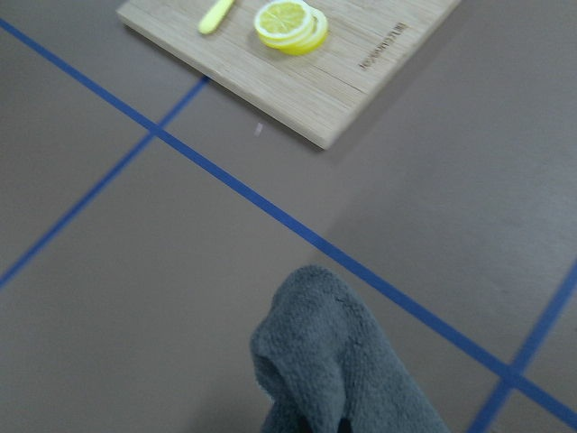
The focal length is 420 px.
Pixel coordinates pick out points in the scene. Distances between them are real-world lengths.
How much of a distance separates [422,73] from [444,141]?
0.081 meters

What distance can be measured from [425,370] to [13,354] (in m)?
0.345

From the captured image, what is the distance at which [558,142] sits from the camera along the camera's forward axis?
1.180ft

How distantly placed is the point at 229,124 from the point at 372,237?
18.8cm

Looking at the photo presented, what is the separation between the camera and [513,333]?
1.004ft

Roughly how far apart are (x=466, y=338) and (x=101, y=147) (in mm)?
391

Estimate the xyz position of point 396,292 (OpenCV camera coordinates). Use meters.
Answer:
(0.085, 0.062, 0.331)

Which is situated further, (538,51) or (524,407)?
(538,51)

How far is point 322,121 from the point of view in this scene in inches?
15.39

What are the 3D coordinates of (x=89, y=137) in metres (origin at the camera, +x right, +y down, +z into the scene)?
(-0.215, -0.083, 0.448)

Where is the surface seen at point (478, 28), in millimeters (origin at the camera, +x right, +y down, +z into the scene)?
(192, -190, 423)

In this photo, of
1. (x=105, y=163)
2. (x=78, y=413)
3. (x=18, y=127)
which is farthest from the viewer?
(x=18, y=127)

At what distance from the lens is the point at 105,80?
479mm

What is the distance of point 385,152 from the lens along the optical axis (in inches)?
15.09

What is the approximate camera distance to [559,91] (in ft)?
1.245

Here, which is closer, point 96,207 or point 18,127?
point 96,207

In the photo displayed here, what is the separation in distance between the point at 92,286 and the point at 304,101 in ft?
0.856

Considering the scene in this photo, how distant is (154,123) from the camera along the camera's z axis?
442 mm

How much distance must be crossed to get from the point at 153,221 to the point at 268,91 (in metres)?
0.169

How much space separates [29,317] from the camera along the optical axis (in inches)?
14.70

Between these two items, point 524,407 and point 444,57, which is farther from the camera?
point 444,57

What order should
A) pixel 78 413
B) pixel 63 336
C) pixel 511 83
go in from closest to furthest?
pixel 78 413 → pixel 63 336 → pixel 511 83

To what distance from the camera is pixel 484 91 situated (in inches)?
15.44
